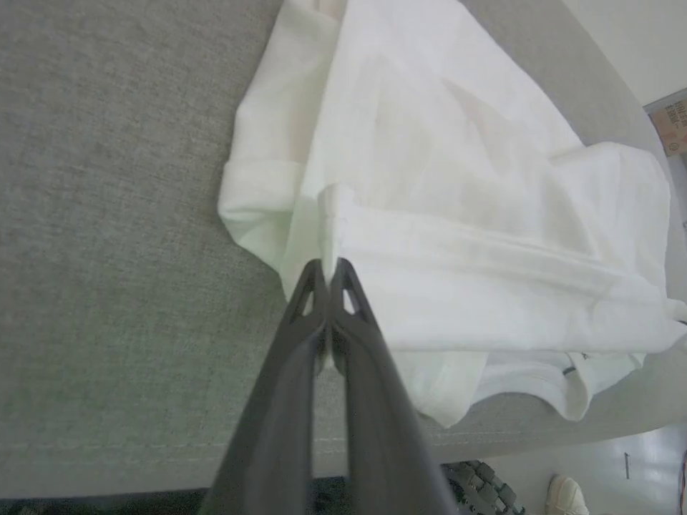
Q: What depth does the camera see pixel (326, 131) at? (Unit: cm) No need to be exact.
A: It's about 15 cm away.
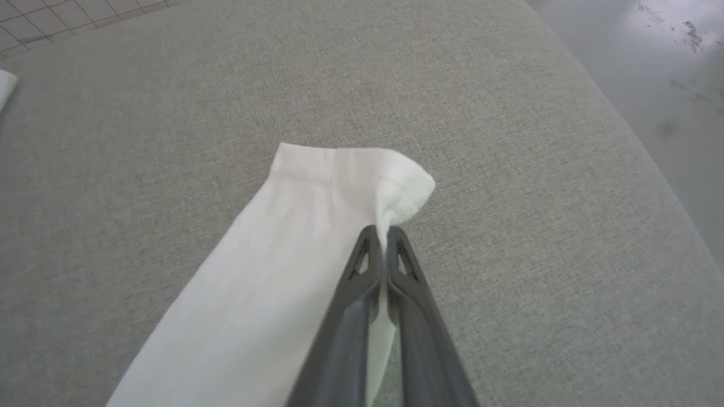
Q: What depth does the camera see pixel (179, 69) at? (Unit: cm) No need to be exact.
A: It's about 18 cm away.
